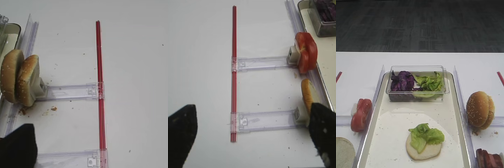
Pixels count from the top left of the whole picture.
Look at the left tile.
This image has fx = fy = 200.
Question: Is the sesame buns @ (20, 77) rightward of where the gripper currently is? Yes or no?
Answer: no

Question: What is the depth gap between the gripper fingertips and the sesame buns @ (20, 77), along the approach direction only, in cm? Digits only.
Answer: 21

